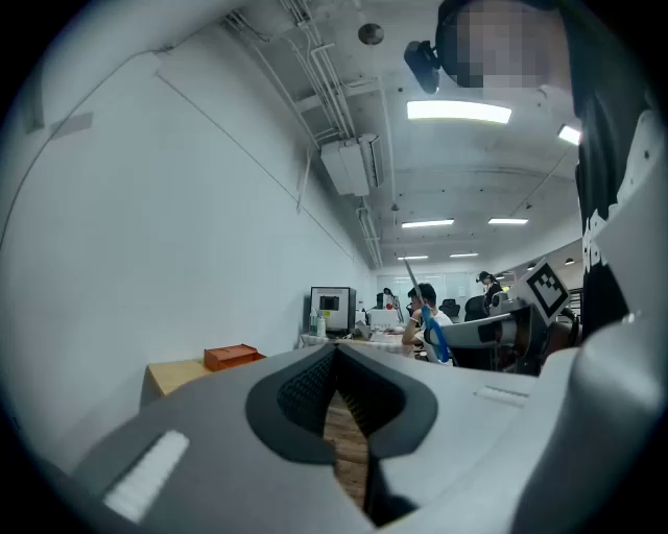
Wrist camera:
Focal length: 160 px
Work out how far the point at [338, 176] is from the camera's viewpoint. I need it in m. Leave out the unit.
2.167
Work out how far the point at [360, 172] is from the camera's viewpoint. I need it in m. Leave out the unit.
2.069
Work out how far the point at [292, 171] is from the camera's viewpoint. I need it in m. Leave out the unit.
1.586
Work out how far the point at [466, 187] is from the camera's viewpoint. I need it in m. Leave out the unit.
2.875
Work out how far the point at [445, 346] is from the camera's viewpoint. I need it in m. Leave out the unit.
0.145
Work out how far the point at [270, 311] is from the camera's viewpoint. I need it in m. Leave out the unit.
1.220
